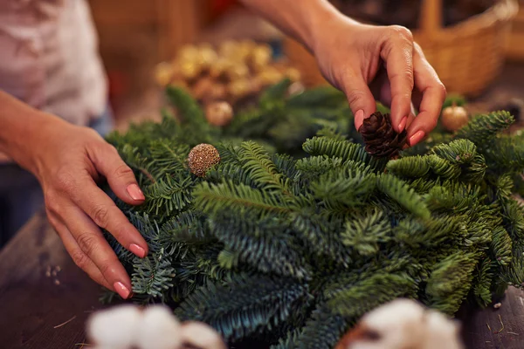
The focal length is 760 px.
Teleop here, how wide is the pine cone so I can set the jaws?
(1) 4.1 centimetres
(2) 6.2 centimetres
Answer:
1
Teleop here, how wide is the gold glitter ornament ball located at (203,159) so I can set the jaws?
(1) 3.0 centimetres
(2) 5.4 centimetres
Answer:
1
